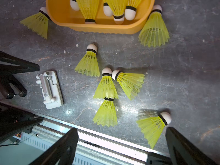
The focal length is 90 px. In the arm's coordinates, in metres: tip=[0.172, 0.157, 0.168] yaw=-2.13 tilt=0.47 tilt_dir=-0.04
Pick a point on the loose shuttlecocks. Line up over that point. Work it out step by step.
Loose shuttlecocks: pixel (88, 63)
Where the gripper would land: (136, 97)
Gap right in the picture ≈ -0.115 m
Gap up in the picture ≈ 0.084 m
Picture right, in the arm's axes = (cos(yaw), sin(yaw)) = (cos(-2.13), sin(-2.13)) = (-0.531, -0.848)
Picture up, in the arm's axes = (-sin(yaw), cos(yaw)) = (0.848, -0.531)
Move = gap right × picture right + gap up × picture up = -0.115 × (-0.531, -0.848) + 0.084 × (0.848, -0.531) = (0.132, 0.053) m
Target = tip + move = (0.172, 0.157) + (0.132, 0.053) = (0.304, 0.210) m
Length of the move = √(0.132² + 0.053²) = 0.142 m
Lined up before the move (within 0.02 m)? 0.142 ≥ 0.02, so no
